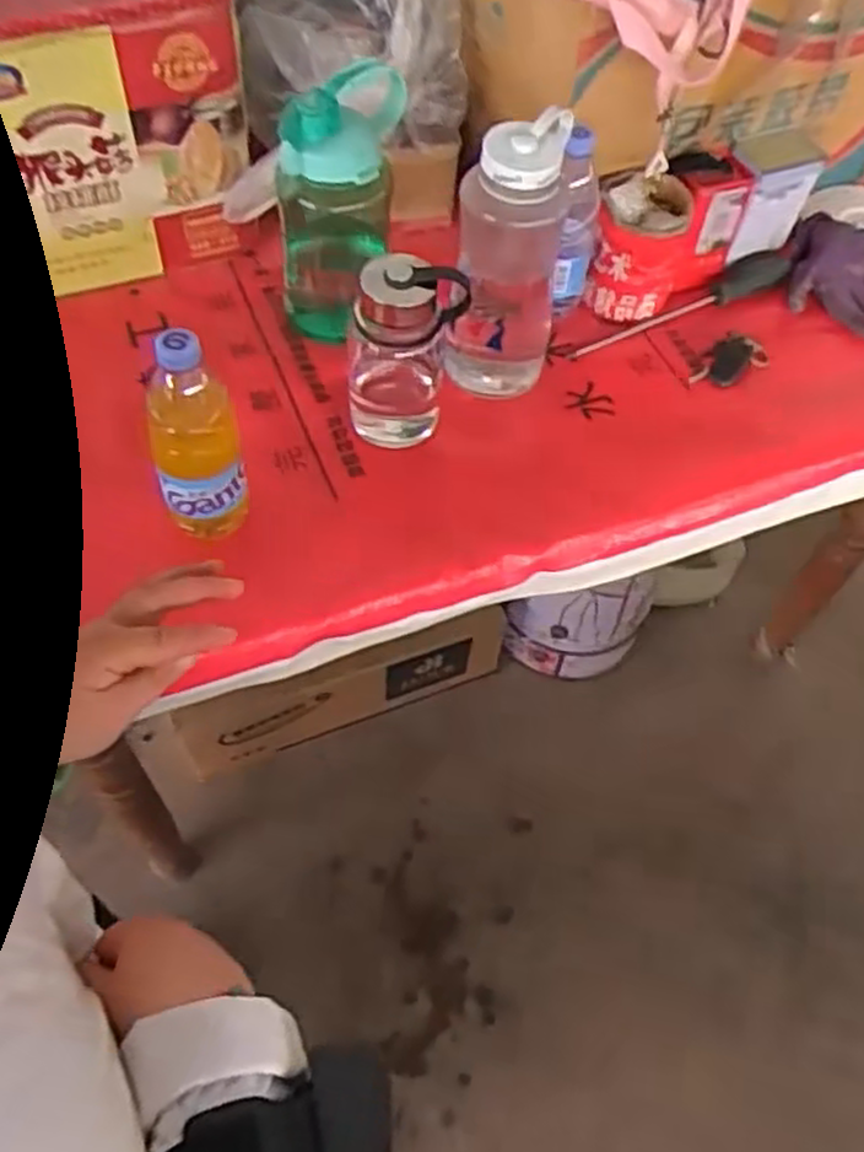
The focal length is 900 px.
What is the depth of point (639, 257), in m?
0.915
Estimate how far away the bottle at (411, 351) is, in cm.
82.6
